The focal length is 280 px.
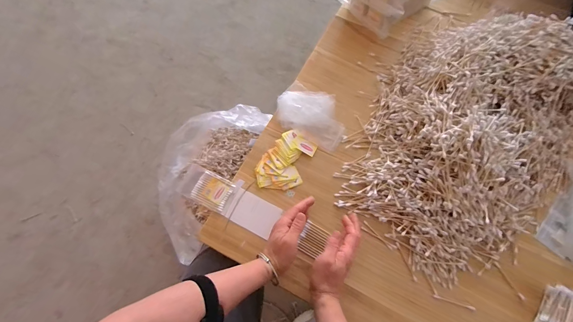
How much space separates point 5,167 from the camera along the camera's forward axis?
101.7 centimetres

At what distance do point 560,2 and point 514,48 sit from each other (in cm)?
40.2

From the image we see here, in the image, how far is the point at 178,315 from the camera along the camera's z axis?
322 millimetres

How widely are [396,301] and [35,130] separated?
1.331m

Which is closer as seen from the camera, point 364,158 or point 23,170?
point 364,158

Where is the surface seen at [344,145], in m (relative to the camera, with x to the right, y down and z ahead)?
(0.118, -0.032, 0.561)

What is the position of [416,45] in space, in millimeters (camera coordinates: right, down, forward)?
(309, -273, 652)

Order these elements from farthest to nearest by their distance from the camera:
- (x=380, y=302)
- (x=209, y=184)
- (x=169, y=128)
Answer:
(x=169, y=128) > (x=209, y=184) > (x=380, y=302)

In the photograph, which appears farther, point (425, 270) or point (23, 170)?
point (23, 170)

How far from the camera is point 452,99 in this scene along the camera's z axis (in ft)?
1.683

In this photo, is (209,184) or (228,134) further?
(228,134)

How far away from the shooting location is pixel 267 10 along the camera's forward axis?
113.0cm

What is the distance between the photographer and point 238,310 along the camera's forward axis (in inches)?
19.11

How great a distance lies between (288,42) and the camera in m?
1.246

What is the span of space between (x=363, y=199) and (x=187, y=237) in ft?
2.029

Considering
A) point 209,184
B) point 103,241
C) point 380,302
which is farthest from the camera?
point 103,241

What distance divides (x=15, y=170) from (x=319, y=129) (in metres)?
1.168

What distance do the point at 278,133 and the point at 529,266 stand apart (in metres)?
0.490

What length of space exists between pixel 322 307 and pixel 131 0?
1.589 m

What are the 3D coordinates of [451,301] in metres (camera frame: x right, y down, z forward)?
(0.272, 0.230, 0.453)

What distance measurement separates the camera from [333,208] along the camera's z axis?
1.708 ft

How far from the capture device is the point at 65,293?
89.9cm

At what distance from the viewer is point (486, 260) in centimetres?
47.0
